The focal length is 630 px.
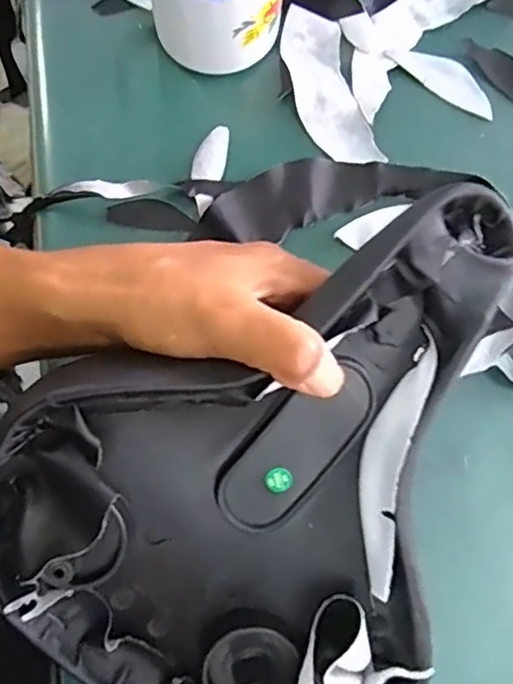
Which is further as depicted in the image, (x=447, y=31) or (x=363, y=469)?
(x=447, y=31)

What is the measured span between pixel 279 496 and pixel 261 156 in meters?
0.214

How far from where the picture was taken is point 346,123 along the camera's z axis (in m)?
0.377

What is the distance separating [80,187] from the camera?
1.138ft

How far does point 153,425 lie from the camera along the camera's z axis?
0.794 feet

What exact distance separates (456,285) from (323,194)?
0.142 metres

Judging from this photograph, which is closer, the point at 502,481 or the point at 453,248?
the point at 453,248

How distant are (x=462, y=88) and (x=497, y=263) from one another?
0.195 meters

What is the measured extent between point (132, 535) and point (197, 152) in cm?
22.0

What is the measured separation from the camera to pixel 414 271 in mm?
243

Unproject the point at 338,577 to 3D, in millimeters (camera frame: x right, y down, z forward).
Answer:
(33, 93, 267)

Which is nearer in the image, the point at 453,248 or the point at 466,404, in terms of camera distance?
the point at 453,248

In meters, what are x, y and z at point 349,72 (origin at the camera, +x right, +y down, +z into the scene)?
(0.059, -0.171, 0.381)

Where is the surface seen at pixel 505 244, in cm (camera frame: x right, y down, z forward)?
(9.8, -3.9, 24.8)

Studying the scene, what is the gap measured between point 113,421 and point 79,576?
0.065 m

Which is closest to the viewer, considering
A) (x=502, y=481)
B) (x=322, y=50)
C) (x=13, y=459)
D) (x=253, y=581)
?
(x=13, y=459)

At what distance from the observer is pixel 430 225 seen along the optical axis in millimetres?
238

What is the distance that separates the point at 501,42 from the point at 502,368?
218mm

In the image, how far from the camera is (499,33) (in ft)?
1.295

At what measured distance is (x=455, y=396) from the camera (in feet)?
1.125

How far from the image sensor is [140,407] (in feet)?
0.769

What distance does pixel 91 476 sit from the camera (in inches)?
9.05

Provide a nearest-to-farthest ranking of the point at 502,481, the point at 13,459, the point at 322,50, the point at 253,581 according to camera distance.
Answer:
the point at 13,459 → the point at 253,581 → the point at 502,481 → the point at 322,50
